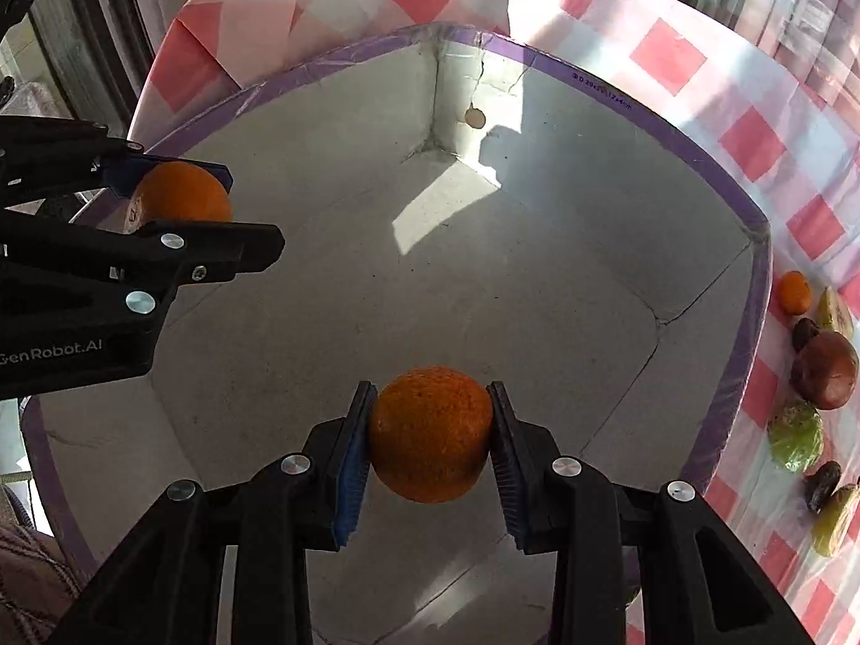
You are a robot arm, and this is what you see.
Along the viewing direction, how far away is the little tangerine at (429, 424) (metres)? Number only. 0.092
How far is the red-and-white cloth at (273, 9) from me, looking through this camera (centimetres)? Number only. 15.9
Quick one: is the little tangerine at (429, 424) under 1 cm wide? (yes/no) no
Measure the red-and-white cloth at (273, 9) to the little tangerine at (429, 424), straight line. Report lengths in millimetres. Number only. 226
